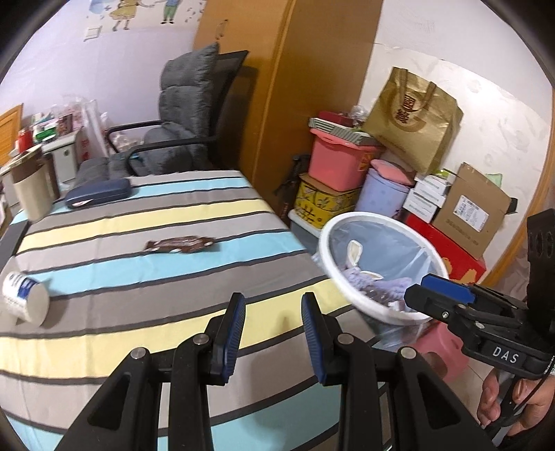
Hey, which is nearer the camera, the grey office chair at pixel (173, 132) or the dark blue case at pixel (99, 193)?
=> I'd say the dark blue case.
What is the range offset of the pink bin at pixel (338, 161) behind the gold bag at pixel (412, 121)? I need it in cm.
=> Estimated 22.7 centimeters.
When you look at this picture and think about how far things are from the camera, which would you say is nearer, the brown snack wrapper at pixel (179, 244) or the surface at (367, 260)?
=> The brown snack wrapper at pixel (179, 244) sits closer.
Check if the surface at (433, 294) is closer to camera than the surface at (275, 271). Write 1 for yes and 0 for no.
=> 1
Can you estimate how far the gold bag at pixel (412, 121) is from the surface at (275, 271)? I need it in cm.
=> Somewhere around 64.6 centimeters.
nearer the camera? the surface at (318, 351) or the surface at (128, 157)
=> The surface at (318, 351) is the nearer one.
